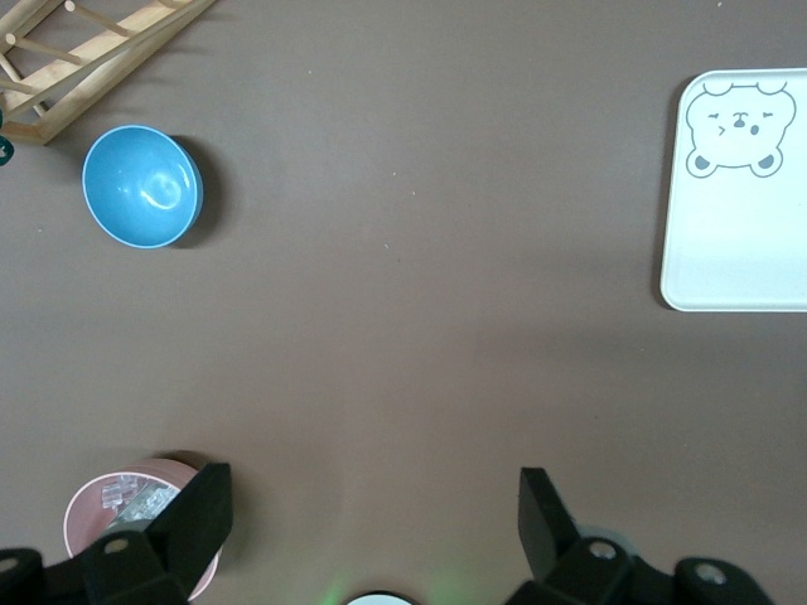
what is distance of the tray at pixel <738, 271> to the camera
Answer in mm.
574 millimeters.
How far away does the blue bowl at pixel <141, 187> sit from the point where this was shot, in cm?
57.9 centimeters.
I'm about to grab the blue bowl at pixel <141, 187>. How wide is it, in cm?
13.7 centimeters.
